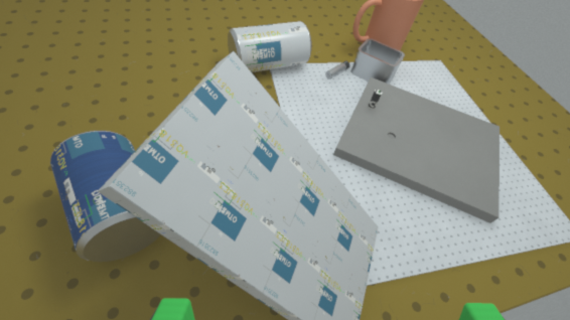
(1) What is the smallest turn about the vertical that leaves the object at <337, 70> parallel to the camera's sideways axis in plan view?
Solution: ~44 deg
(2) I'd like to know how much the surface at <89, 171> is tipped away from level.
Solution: ~4 deg
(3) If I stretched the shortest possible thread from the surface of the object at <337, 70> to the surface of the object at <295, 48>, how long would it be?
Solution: ~0.04 m
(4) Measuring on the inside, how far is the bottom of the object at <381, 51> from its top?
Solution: ~0.04 m
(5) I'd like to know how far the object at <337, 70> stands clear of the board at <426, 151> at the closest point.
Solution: ~0.04 m
